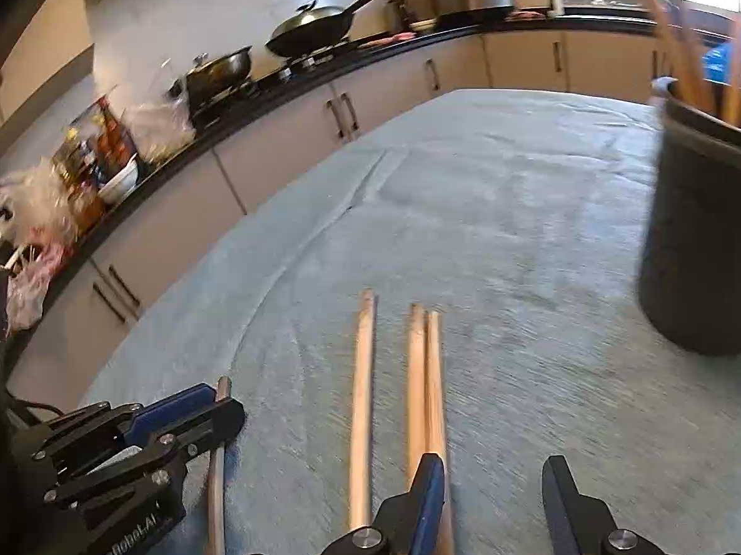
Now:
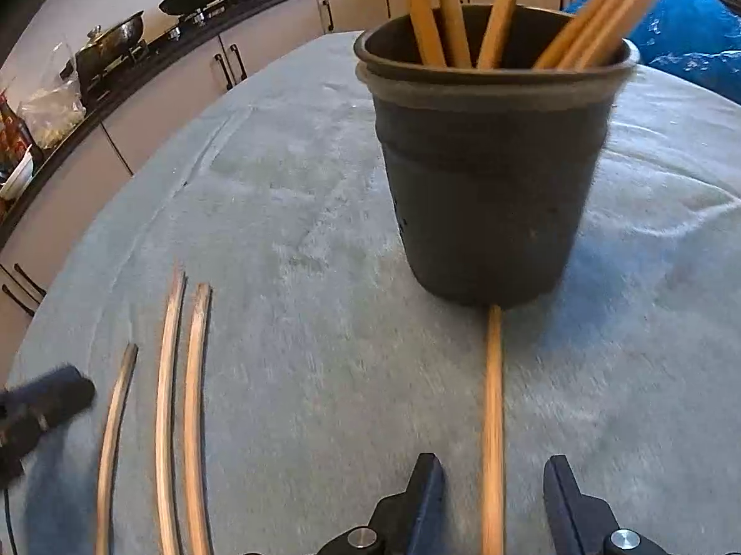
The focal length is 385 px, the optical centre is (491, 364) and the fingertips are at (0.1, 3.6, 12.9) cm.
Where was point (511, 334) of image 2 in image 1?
[740, 381]
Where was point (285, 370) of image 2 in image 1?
[530, 402]
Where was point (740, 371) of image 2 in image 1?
out of view
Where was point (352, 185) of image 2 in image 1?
[562, 233]
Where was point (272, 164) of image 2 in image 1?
[457, 202]
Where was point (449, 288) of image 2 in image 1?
[694, 336]
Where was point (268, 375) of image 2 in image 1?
[509, 406]
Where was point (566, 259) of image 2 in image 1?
out of view
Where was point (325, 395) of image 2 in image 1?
[583, 429]
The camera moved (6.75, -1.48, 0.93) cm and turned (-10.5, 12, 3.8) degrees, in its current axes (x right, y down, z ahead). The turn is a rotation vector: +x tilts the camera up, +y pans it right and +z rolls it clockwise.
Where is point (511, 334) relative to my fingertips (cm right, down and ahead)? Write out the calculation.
In image 1: (740, 381)
Lens distortion: too large to triangulate
Depth ≈ 14.7 cm
Right of the camera = (x - centre x) * depth / focal length = (511 - 491) * 14.7 / 385 = 0.8 cm
Down from the camera = (y - centre y) * depth / focal length = (334 - 364) * 14.7 / 385 = -1.1 cm
From the fingertips = (right, down, depth) - fingertips = (0.8, -1.1, 14.7) - (0.1, 3.6, 12.9) = (0.7, -4.7, 1.8) cm
If I closed now, would that point be between the fingertips? no
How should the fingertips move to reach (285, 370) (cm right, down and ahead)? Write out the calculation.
In image 1: (530, 402)
Lens distortion: too large to triangulate
Depth ≈ 13.9 cm
Right of the camera ≈ -8.3 cm
Down from the camera ≈ 0.2 cm
From the fingertips = (right, down, depth) - fingertips = (-8.3, 0.2, 13.9) - (0.1, 3.6, 12.9) = (-8.4, -3.4, 1.0) cm
If I closed now, would that point be between the fingertips? no
